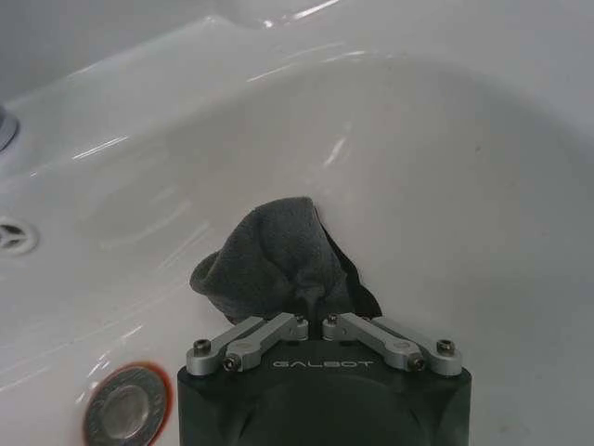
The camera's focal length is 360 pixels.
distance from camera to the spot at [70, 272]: 23.3 cm
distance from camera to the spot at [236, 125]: 21.8 cm
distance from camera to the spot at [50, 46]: 23.4 cm
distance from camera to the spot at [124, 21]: 23.8 cm
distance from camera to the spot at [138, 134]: 20.5 cm
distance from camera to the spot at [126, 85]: 22.9 cm
